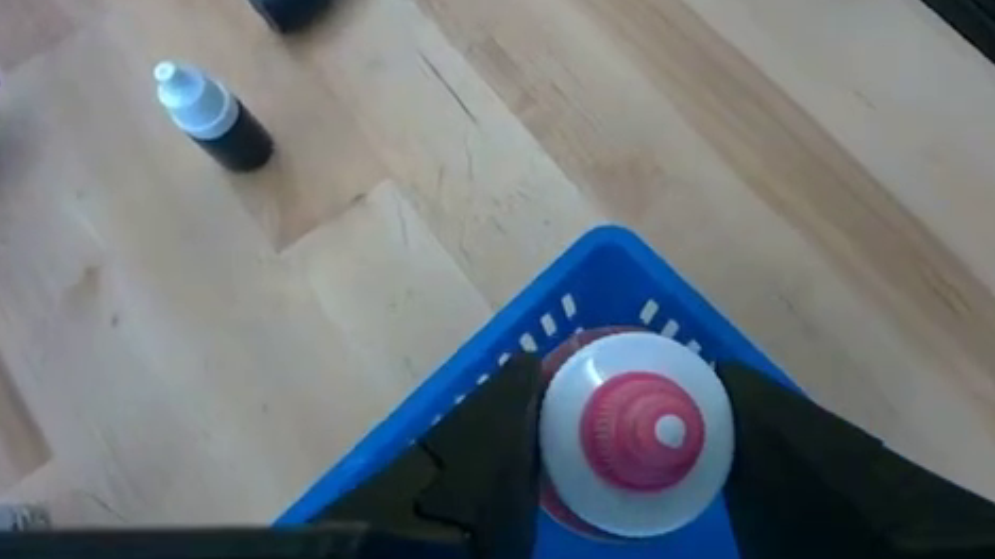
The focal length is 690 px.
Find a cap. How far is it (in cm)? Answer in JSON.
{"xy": [198, 100], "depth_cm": 19.8}
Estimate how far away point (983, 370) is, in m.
0.206
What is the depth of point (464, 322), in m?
0.215
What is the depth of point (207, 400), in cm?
21.0
